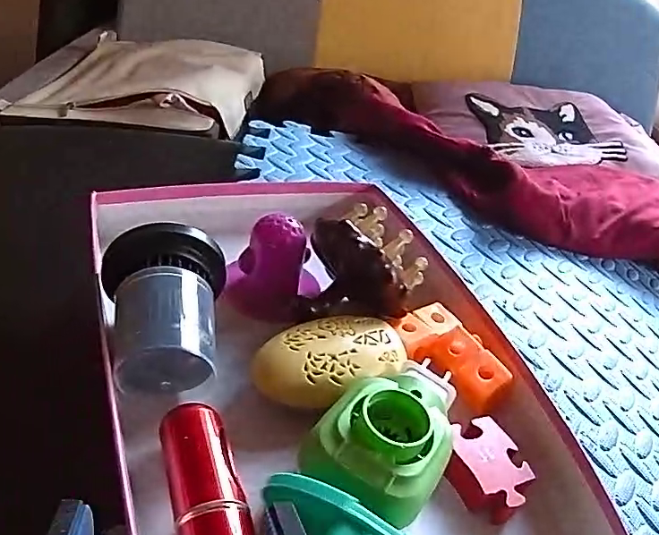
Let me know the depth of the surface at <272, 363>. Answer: Approximately 22.2 cm.
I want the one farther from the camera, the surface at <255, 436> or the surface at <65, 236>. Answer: The surface at <65, 236>.
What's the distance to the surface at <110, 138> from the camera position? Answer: Approximately 47.6 cm.
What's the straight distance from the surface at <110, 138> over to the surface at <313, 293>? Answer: Approximately 29.6 cm.
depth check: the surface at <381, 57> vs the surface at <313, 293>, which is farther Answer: The surface at <381, 57>.
